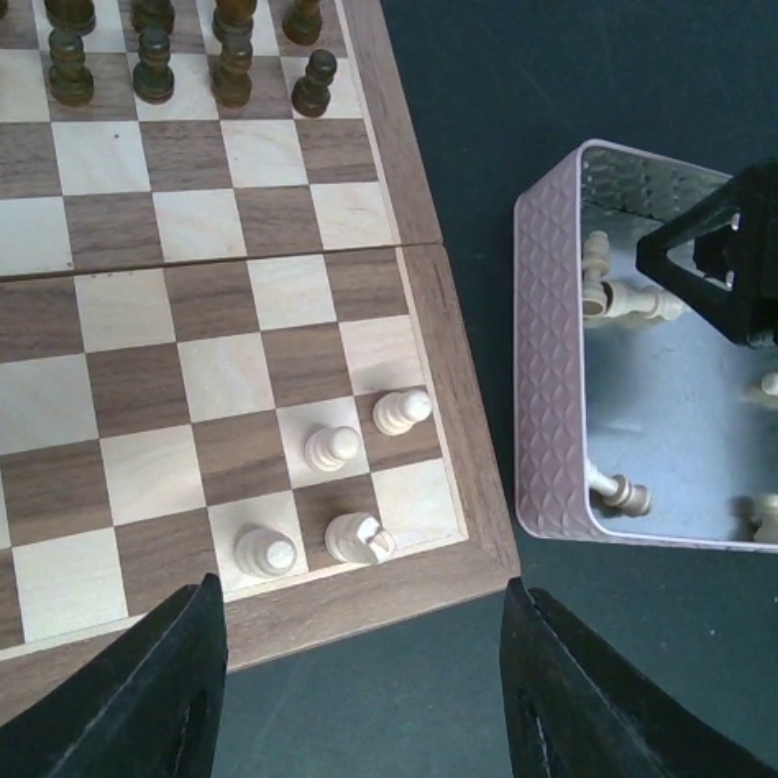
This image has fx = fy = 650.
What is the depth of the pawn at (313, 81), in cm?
24.9
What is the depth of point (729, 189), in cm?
23.5
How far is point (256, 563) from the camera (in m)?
0.21
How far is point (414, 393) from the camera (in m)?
0.23
